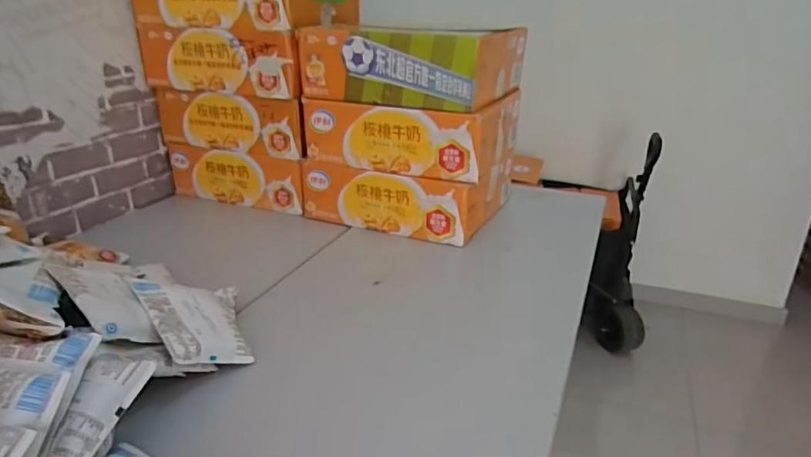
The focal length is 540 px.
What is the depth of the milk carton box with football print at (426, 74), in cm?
92.3
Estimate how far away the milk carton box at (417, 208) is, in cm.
99.6
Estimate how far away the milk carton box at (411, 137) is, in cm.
95.4
